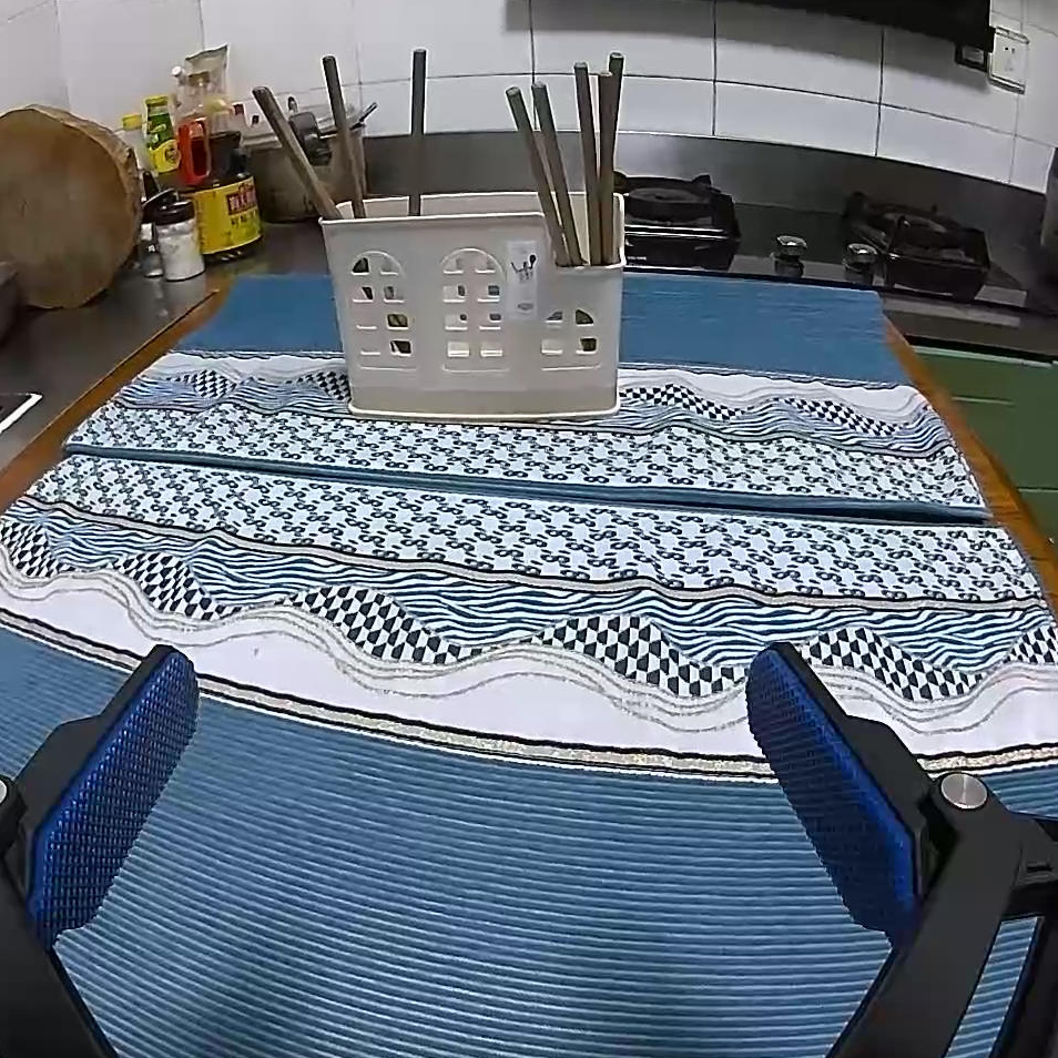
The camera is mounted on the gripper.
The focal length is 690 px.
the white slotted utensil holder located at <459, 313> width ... 19 cm
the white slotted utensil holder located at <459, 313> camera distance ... 43 cm
